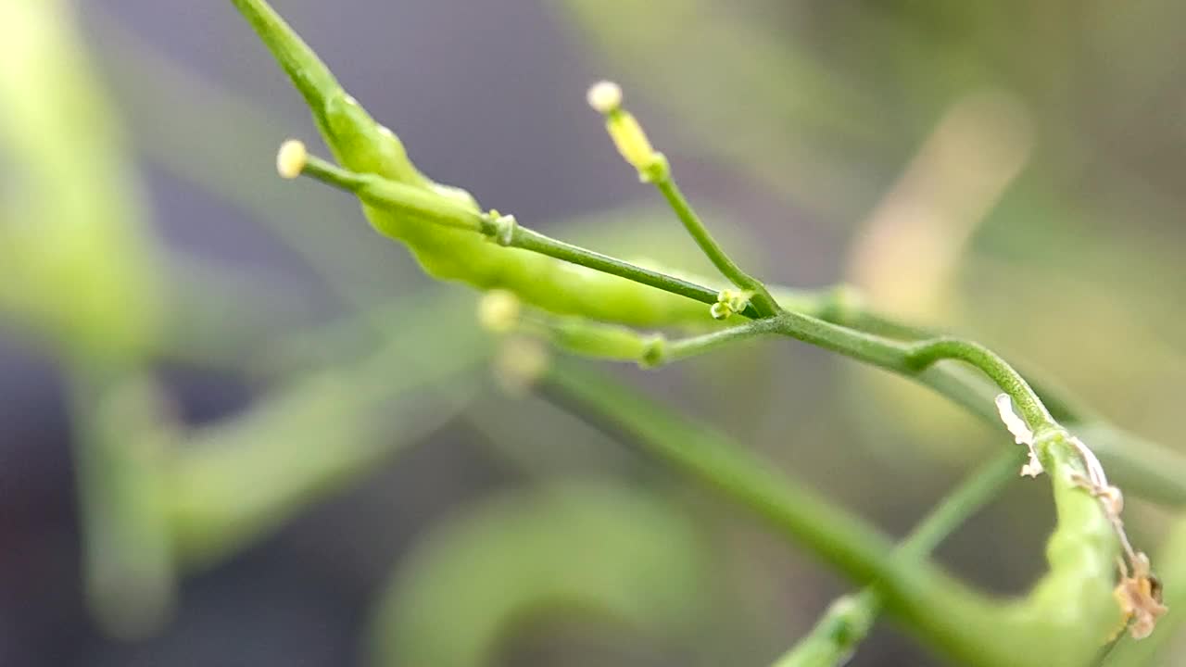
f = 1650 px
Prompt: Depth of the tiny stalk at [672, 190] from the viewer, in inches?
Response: 3

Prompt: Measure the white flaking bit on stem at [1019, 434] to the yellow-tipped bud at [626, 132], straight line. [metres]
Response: 0.02

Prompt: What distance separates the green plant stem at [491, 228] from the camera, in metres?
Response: 0.07

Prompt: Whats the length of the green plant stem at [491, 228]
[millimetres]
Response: 20

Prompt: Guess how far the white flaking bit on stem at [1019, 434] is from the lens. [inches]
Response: 3

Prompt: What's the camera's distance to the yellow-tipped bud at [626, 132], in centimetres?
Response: 7

